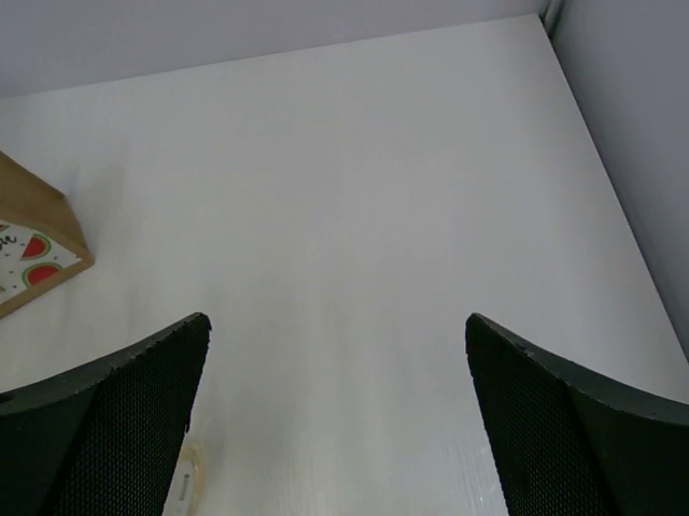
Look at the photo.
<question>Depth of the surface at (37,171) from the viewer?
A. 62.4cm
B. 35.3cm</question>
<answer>A. 62.4cm</answer>
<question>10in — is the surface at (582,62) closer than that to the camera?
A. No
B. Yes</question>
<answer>A. No</answer>
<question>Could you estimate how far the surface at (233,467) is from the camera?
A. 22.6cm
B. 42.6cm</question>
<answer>B. 42.6cm</answer>
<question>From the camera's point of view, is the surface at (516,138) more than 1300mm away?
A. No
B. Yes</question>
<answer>A. No</answer>
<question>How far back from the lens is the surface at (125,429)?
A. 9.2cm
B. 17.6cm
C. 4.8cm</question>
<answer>A. 9.2cm</answer>
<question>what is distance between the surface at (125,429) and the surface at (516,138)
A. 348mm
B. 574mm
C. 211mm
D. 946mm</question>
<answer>B. 574mm</answer>
